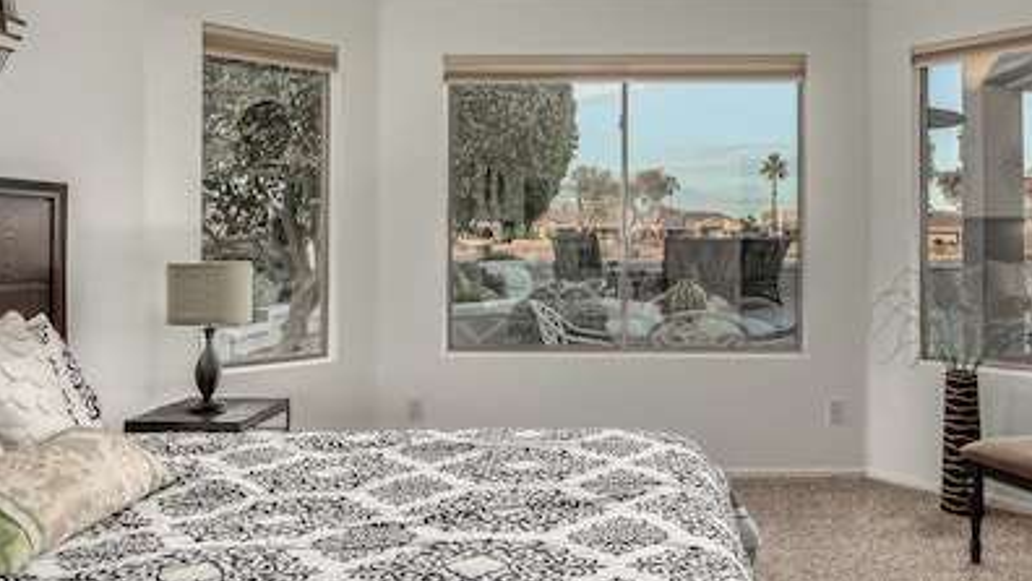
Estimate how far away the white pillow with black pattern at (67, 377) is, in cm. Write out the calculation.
Edges: (39, 312), (97, 428)
Actual size ≈ 34.2 cm
Apparent size = √((97 - 39)² + (428 - 312)²) = 130 px
Focal length ≈ 830 px
Depth = focal length × actual size / apparent size = 830 × 34.2 / 130 = 218.4 cm
